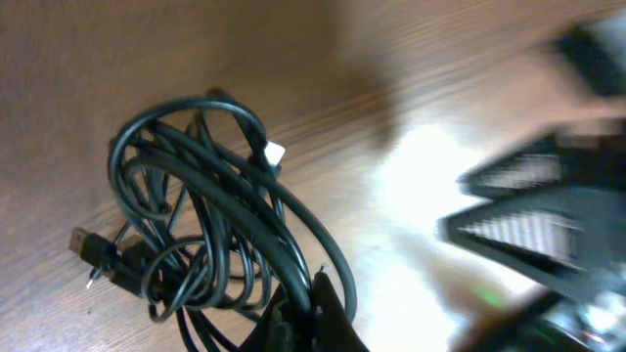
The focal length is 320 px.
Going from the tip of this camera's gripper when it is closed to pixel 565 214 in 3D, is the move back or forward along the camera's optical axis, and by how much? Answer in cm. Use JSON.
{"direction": "forward", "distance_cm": 4.7}

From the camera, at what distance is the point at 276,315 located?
6.8 cm

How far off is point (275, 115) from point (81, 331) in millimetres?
204

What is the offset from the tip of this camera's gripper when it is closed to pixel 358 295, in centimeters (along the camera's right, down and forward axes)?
(4.2, 7.7, 19.9)

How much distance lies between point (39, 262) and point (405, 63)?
0.29 metres

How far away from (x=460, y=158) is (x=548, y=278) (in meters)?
0.16

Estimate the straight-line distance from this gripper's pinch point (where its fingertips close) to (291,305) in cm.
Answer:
2.5

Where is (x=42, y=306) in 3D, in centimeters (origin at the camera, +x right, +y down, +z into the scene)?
(-18.0, 8.6, 20.8)

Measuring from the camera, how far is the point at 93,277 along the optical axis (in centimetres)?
21.3

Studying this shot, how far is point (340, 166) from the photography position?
25.3 centimetres

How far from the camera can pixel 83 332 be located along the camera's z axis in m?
0.22

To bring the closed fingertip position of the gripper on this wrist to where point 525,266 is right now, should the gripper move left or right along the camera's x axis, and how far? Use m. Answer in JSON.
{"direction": "right", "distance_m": 0.108}

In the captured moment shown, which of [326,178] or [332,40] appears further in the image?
[326,178]

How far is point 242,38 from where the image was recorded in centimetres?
20.6

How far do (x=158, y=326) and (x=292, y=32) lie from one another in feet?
0.77

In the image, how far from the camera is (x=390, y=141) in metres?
0.26

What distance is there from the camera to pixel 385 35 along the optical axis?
0.24 meters

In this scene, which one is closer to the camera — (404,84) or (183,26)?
(183,26)

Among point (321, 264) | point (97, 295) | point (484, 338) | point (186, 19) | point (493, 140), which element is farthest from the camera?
point (484, 338)

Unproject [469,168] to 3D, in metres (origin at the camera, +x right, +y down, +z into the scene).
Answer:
(0.146, -0.007, 0.298)

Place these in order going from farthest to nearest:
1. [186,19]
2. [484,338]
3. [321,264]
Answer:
[484,338] > [321,264] > [186,19]

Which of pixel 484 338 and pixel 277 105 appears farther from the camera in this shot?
pixel 484 338

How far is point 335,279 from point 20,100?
25.0 cm

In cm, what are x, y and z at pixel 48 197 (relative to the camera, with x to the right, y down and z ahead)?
(-16.4, 1.3, 19.4)

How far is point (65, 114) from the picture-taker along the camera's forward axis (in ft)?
0.61

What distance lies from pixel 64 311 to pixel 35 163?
0.10 m

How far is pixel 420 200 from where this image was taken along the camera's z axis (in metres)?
0.29
